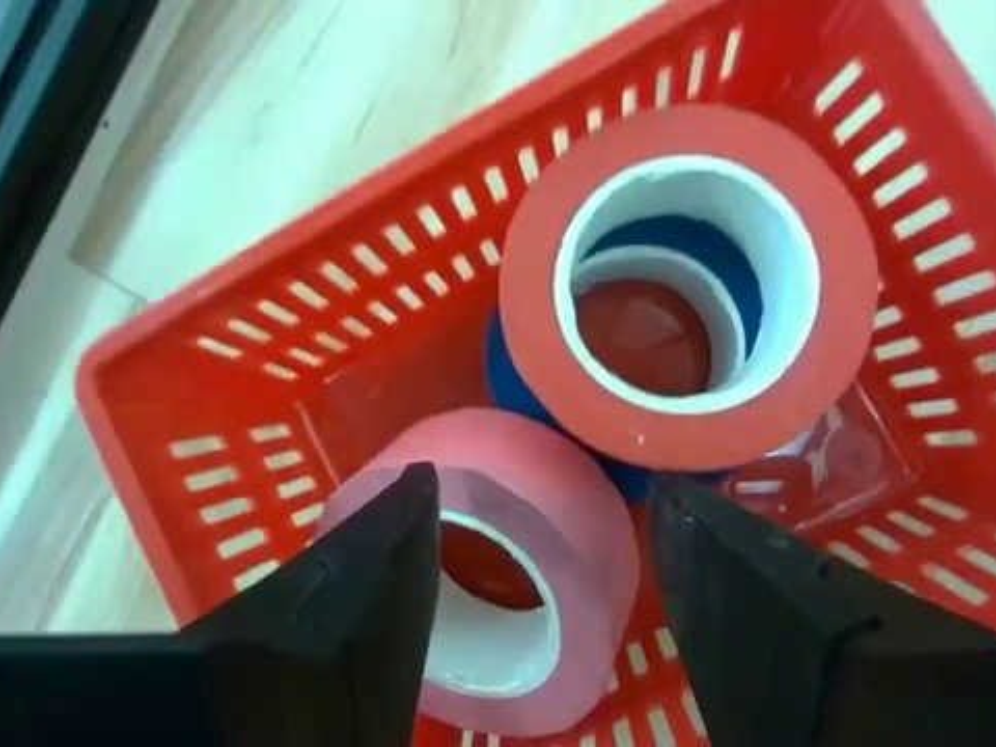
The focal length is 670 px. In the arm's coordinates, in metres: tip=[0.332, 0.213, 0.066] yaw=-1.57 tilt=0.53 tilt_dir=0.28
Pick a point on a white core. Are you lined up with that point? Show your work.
White core: at (785, 270)
Where the gripper would land: (547, 497)
Offset right in the picture: about 0.042 m
Offset up in the picture: about 0.039 m
Picture right, in the arm's axes = (cos(yaw), sin(yaw)) = (cos(-1.57), sin(-1.57)) = (0.001, -1.000)
Picture up, in the arm's axes = (-sin(yaw), cos(yaw)) = (1.000, 0.001)
Move = offset right * picture right + offset up * picture up = 0.042 * (0.001, -1.000) + 0.039 * (1.000, 0.001) = (0.039, -0.042) m
Goal = tip + move = (0.332, 0.213) + (0.039, -0.042) = (0.371, 0.171) m
Length of the move = sqrt(0.039^2 + (-0.042)^2) = 0.057 m
Lined up (within 0.02 m)? 0.057 >= 0.02, so no
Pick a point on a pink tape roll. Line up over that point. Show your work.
Pink tape roll: at (511, 457)
Where the gripper would land: (547, 497)
Offset right in the picture: about -0.006 m
Offset up in the picture: about 0.007 m
Picture right, in the arm's axes = (cos(yaw), sin(yaw)) = (cos(-1.57), sin(-1.57)) = (0.001, -1.000)
Picture up, in the arm's axes = (-sin(yaw), cos(yaw)) = (1.000, 0.001)
Move = offset right * picture right + offset up * picture up = -0.006 * (0.001, -1.000) + 0.007 * (1.000, 0.001) = (0.007, 0.006) m
Goal = tip + move = (0.332, 0.213) + (0.007, 0.006) = (0.339, 0.219) m
Length of the move = sqrt(0.007^2 + 0.006^2) = 0.009 m
Lined up before the move (within 0.02 m)? 0.009 < 0.02, so yes
